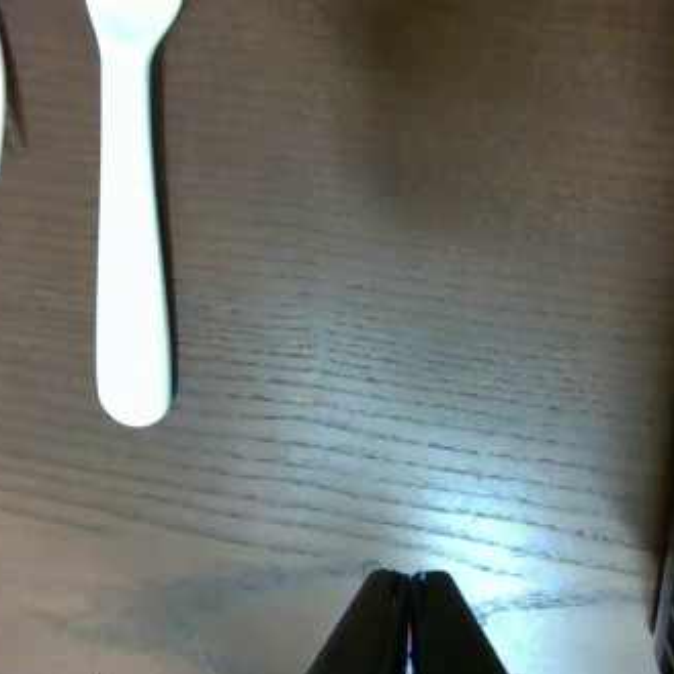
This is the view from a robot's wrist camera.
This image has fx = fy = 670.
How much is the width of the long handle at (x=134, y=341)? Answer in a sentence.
The long handle at (x=134, y=341) measures 1.7 cm across.
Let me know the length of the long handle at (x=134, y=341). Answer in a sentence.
At full length, the long handle at (x=134, y=341) measures close to 10.4 cm.
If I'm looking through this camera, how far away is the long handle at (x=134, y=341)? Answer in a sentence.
In this image, the depth of the long handle at (x=134, y=341) is roughly 19.3 cm.
